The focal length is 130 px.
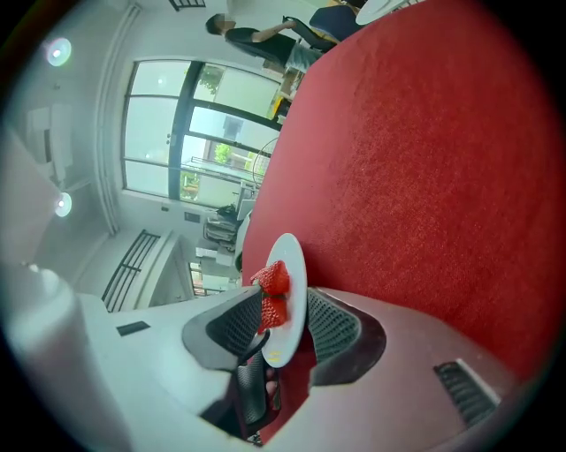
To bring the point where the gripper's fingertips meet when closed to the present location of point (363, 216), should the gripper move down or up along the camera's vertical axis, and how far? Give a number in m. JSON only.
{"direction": "up", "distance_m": 0.058}

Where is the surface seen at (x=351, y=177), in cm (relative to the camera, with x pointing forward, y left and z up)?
(9.7, -5.4, 3.7)

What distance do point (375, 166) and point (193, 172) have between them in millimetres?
3742

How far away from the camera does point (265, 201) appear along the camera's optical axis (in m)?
0.344

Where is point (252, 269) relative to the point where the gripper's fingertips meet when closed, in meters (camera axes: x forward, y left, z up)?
(0.241, 0.078, -0.073)

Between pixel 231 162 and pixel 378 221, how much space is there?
3527mm

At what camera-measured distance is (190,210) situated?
3035 mm

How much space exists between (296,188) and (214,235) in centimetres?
351.0

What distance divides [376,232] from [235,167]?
3535 mm

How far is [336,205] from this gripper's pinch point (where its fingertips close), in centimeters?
8.6

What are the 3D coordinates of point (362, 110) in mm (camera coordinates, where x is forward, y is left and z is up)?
(88, -71, 102)

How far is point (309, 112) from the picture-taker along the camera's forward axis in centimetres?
18.6

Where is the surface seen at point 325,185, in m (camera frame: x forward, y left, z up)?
(0.126, -0.042, 0.037)

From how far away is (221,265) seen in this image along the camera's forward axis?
3.954 metres

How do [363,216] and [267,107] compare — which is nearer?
[363,216]

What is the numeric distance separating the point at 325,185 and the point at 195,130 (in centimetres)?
356.5

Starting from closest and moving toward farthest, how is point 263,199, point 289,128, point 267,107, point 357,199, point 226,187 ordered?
1. point 357,199
2. point 289,128
3. point 263,199
4. point 267,107
5. point 226,187

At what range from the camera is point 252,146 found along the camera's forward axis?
2788 millimetres

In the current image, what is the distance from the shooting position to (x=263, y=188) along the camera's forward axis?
0.406 m

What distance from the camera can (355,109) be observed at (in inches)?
3.80

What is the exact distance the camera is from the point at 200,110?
2.056m

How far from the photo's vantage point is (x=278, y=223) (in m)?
0.226

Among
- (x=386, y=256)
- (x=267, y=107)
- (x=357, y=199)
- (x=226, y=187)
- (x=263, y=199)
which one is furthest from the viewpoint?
(x=226, y=187)

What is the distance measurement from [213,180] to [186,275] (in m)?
4.133

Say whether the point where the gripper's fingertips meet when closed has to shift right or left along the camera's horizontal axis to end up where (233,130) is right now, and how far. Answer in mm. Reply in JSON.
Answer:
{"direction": "left", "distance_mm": 1083}

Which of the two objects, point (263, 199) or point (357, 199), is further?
point (263, 199)

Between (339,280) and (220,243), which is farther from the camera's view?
(220,243)
